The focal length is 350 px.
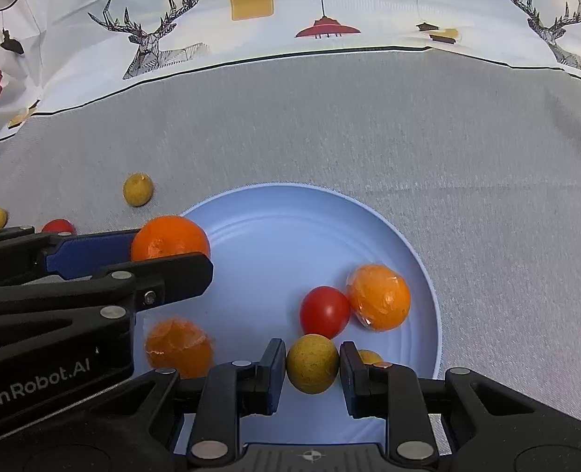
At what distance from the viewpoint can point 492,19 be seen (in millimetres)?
398

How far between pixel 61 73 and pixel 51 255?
1.718 feet

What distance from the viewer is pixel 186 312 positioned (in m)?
0.227

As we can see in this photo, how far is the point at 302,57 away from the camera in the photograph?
372 millimetres

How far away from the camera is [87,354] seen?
72 millimetres

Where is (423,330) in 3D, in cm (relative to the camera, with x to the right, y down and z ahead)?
(7.7, 5.4, 18.7)

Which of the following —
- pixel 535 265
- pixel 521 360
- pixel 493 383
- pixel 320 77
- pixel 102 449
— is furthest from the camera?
pixel 320 77

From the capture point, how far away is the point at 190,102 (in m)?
0.353

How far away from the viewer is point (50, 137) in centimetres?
36.7

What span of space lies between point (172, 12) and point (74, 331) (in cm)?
53.5

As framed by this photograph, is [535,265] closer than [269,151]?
Yes

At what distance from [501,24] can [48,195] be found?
25.84 inches

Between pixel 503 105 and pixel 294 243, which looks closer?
pixel 294 243

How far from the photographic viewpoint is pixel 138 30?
0.447 metres

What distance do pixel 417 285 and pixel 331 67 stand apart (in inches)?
10.58

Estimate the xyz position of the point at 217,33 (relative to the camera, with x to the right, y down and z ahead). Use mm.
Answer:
(-106, -287, 428)

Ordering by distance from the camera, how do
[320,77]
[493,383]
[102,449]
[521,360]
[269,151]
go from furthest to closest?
1. [320,77]
2. [269,151]
3. [521,360]
4. [493,383]
5. [102,449]

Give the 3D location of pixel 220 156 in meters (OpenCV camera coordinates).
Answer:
(-0.063, -0.072, 0.305)

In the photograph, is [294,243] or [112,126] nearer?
[294,243]

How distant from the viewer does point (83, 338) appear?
0.229ft

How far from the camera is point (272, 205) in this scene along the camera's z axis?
9.81 inches

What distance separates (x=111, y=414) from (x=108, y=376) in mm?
11

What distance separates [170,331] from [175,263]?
7.6cm
